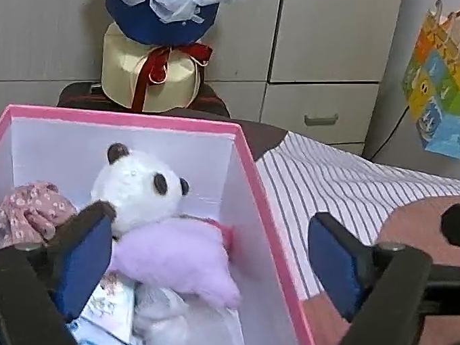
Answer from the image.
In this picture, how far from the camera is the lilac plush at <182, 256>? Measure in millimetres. Approximately 321 mm.
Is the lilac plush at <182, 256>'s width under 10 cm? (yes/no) Yes.
